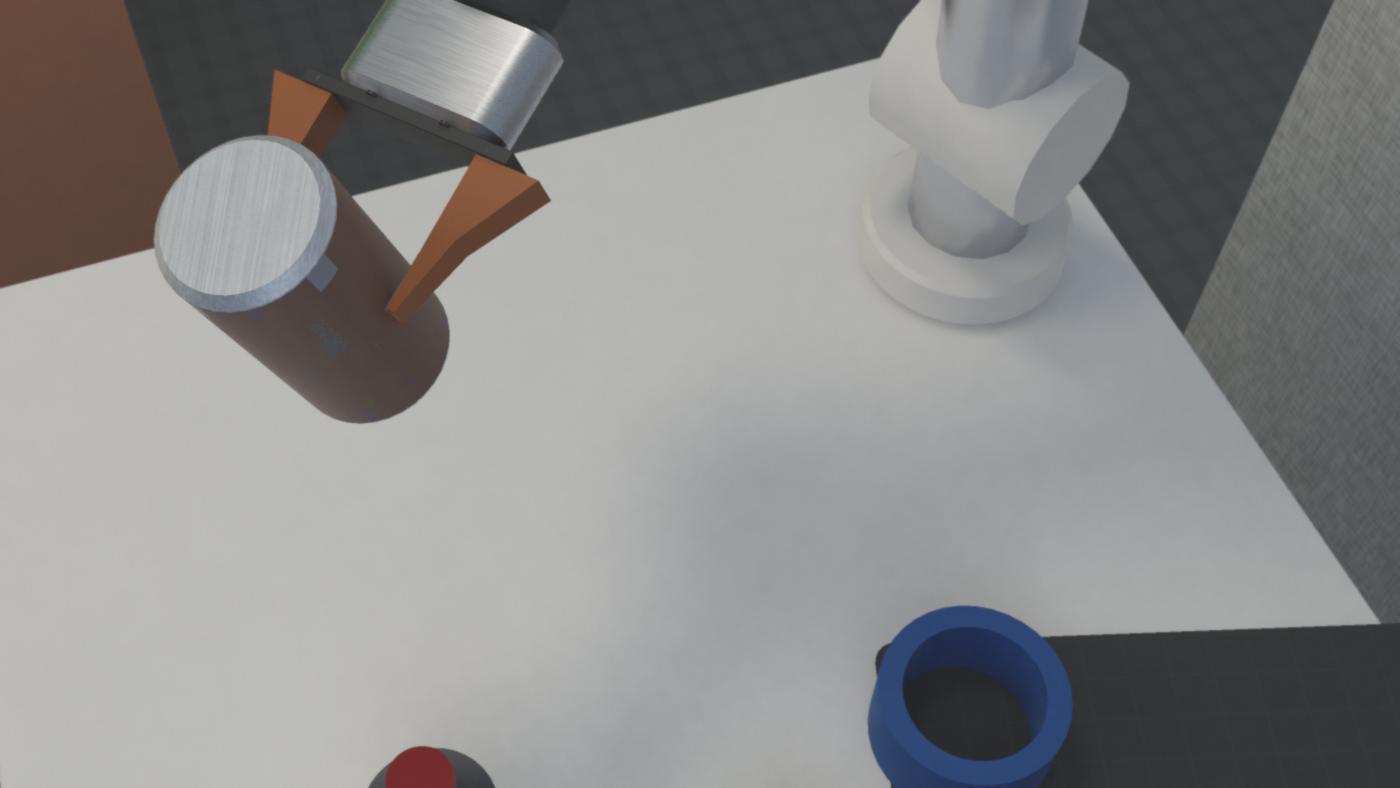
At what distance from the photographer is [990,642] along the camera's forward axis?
89.6cm

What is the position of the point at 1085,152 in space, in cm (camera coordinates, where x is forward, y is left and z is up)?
(99.0, -23.0, 14.4)

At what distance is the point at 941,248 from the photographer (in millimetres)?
1053

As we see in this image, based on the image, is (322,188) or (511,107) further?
(511,107)

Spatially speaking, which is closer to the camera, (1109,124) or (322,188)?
(322,188)

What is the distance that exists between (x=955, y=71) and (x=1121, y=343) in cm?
23.2

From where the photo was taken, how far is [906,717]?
0.856 metres

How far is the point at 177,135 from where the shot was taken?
7.397ft

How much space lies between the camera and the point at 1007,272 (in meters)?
1.046

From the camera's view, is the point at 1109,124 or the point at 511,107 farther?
the point at 1109,124

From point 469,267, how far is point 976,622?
409mm

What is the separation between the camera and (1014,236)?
1.045 m

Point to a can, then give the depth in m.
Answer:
(299, 278), 0.550 m

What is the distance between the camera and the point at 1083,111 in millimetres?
943

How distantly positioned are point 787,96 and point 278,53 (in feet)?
4.501

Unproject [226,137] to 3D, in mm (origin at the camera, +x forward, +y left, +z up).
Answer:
(2255, 643, 348)

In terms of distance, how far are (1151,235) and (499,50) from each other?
172.6 centimetres

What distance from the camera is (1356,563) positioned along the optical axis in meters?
1.582
